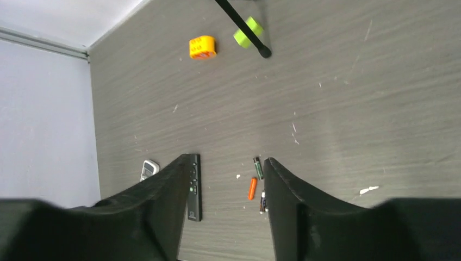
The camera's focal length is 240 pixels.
fingers to the remote at (194, 198) forward along the gripper's pointing direction (centimetres): 14.3
the slim black bar at (265, 51) ahead of fingertips along the tool axis (centimetres): 30.8
Euclidean distance to the orange battery at (251, 191) from fingertips (centimetres): 32.8
the slim black bar at (265, 51) offset from gripper (L/R) (centimetres): 6.3 to the right
measured depth of the green battery at (255, 159) (centimetres): 45.8
